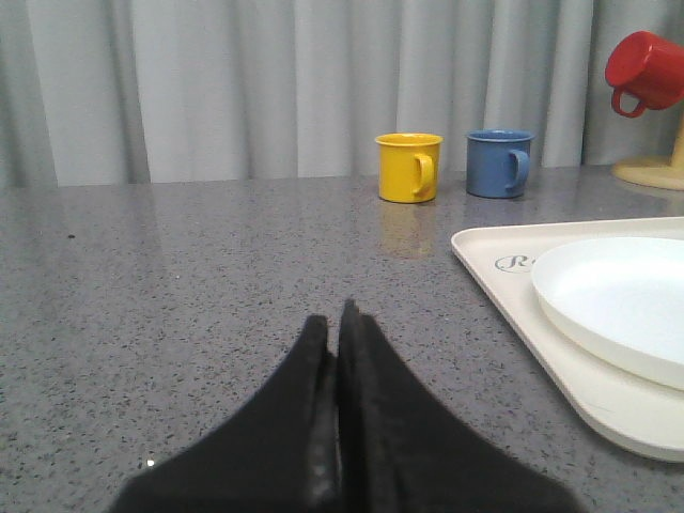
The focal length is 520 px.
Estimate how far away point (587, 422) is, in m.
0.236
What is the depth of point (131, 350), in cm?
31.4
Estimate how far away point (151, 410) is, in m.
0.261
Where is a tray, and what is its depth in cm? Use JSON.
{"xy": [637, 412], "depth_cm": 24.7}
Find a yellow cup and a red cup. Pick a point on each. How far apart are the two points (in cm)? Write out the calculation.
Yellow cup: pixel (409, 155), depth ≈ 56.9 cm
Red cup: pixel (644, 68), depth ≈ 59.1 cm
Offset in the image plane ≈ 28.3 cm
Depth offset = 59.1 − 56.9 = 2.2 cm
Total distance = √(offset in the image plane² + depth offset²) = √(28.3² + 2.2²) = 28.4 cm
